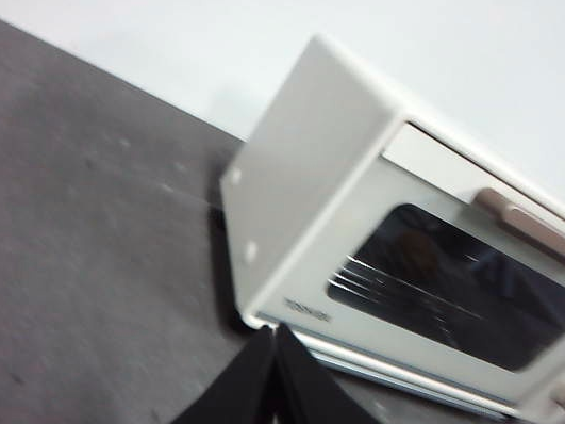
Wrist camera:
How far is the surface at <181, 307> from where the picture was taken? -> It's about 35.9 centimetres away.
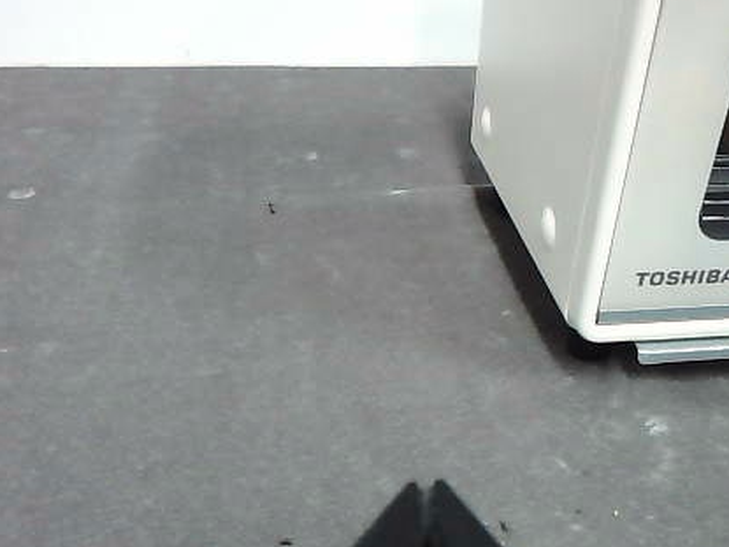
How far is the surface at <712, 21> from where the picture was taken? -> It's about 25.4 centimetres away.
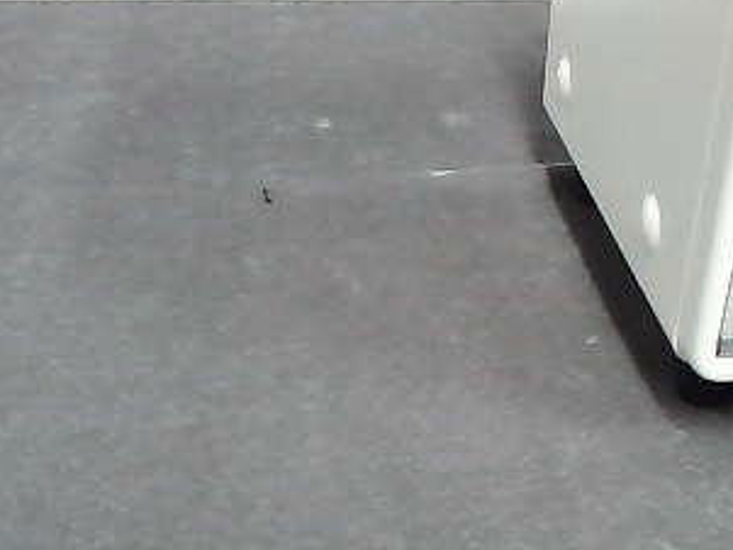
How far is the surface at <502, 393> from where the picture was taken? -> It's about 35.9 centimetres away.
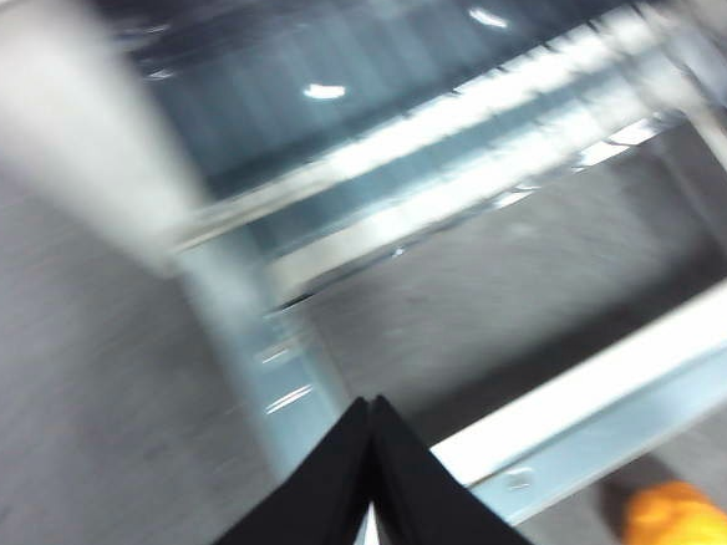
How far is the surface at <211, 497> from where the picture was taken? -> It's about 26.7 centimetres away.
